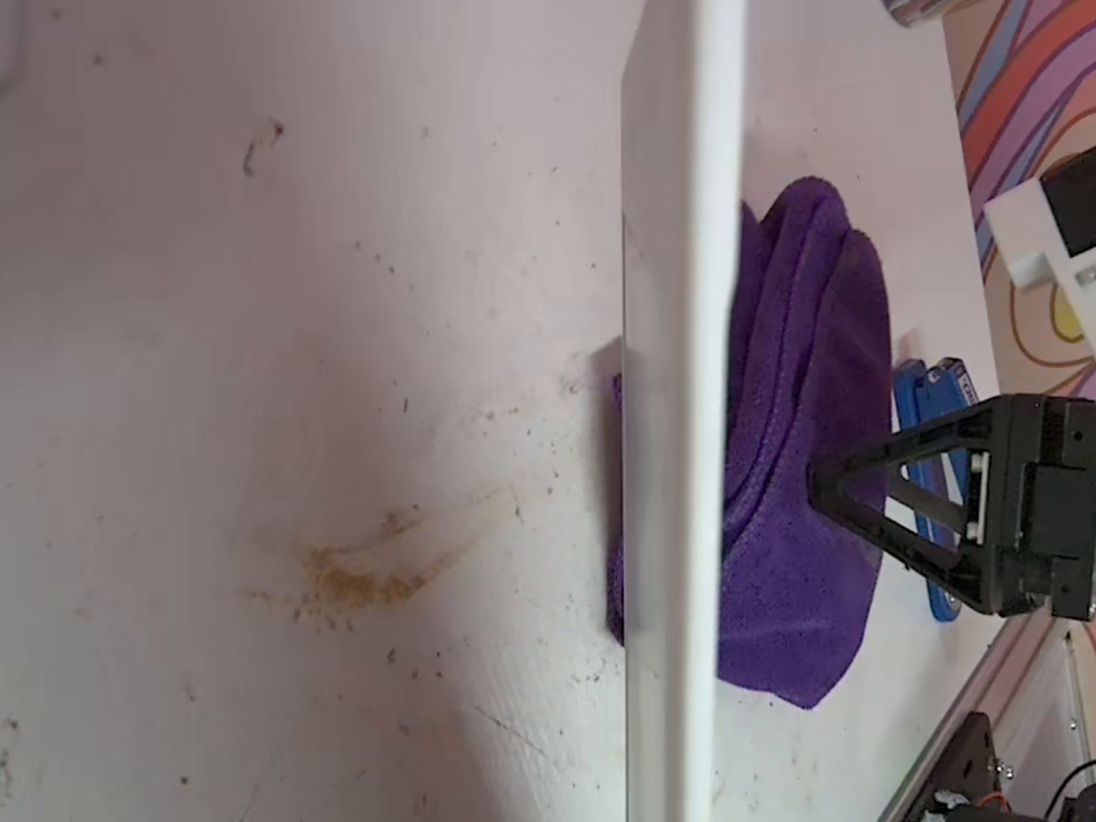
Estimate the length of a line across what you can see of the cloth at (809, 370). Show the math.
Physical size ≈ 20.1 cm
Opposite edges: (797, 704), (817, 178)
Apparent size = √((817 − 797)² + (704 − 178)²) = 526 px
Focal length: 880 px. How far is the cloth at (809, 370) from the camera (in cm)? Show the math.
Depth = focal length × physical size / apparent size = 880 × 20.1 / 526 = 33.6 cm
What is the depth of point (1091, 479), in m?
0.26
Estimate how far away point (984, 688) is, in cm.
59.3
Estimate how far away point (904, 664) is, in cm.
50.0
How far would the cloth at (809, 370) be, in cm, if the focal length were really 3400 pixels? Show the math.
Depth = focal length × physical size / apparent size = 3400 × 20.1 / 526 = 129.9 cm
